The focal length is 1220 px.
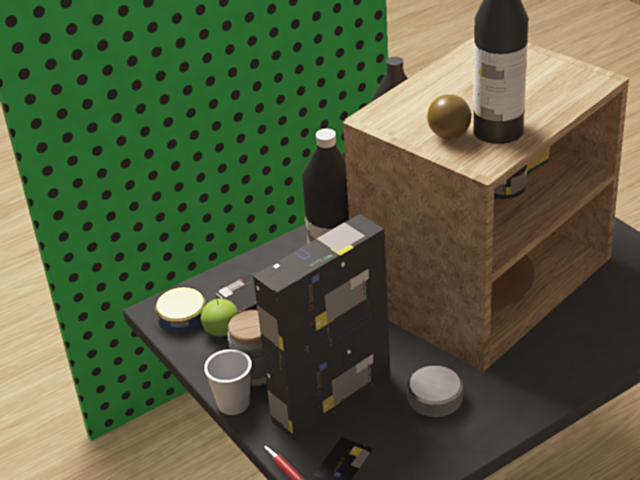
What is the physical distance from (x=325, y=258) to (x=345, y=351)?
0.185 metres

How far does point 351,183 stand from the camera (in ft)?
6.368

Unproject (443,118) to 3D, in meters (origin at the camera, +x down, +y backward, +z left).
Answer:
(-0.177, -1.781, -0.180)

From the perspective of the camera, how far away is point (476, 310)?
6.168ft

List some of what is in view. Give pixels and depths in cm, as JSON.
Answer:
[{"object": "card", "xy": [343, 460], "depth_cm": 181.5}, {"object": "can", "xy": [180, 310], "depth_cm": 205.8}]

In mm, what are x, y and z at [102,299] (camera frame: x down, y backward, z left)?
(124, -2550, 453)

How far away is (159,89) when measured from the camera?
2.379 metres

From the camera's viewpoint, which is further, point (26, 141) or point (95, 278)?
point (95, 278)

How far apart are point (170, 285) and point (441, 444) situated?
3.216 feet

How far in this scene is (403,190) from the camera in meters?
1.859

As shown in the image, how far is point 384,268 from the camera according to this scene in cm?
181.5

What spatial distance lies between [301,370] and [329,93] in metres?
0.995

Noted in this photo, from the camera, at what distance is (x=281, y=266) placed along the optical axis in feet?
5.640

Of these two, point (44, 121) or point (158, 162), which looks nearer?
point (44, 121)

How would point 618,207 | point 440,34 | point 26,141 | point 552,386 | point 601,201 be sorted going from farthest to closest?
point 440,34 → point 618,207 → point 26,141 → point 601,201 → point 552,386

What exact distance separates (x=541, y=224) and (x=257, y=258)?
1.789ft

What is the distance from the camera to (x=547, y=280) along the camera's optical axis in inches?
82.20

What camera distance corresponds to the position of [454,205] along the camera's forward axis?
1795 mm
